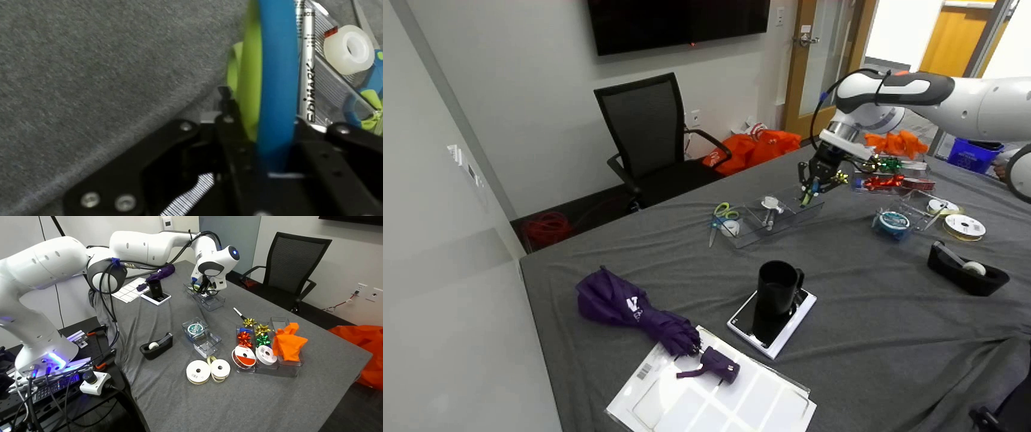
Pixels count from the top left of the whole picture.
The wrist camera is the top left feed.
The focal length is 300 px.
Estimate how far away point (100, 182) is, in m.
0.09
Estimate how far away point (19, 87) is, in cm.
22.3
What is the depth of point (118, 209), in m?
0.08
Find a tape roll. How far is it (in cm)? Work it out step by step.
Pixel: (348, 49)
Edge pixels: (341, 27), (356, 73)
Apparent span = √((356 - 341)² + (73 - 27)²) = 48 px
True span ≈ 5.3 cm
Depth = focal length × true span / apparent span = 300 × 5.3 / 48 = 33.1 cm
